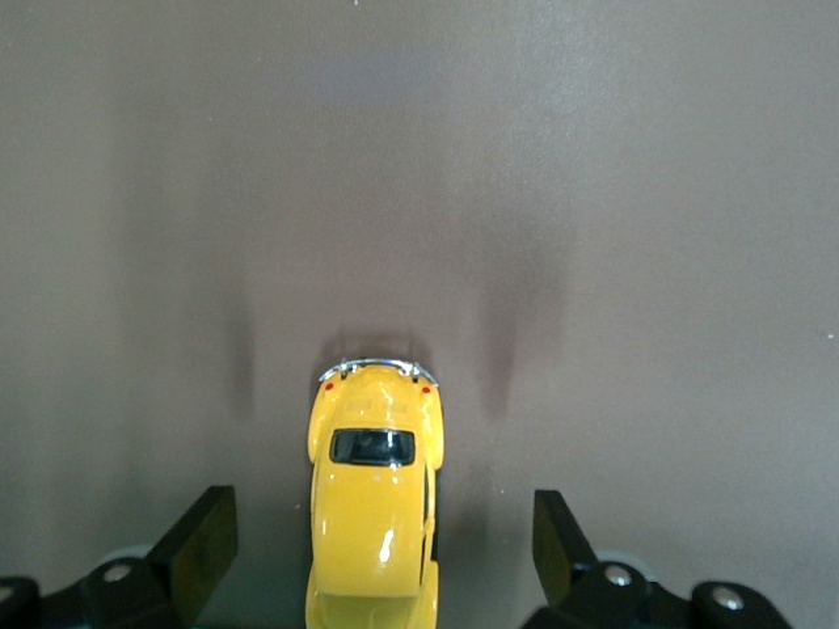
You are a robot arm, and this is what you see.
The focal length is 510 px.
What's the hand-relative offset to the yellow beetle car near (376, 412), in cm? Digits only. Positive means right and up and forward.
(-0.4, 2.9, 0.2)
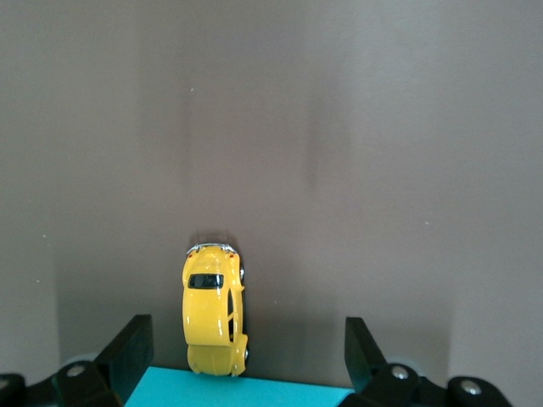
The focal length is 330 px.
What's the hand-relative offset to the yellow beetle car near (214, 271), in cm? Digits only. Positive means right and up and forward.
(-3.2, 0.2, 7.8)
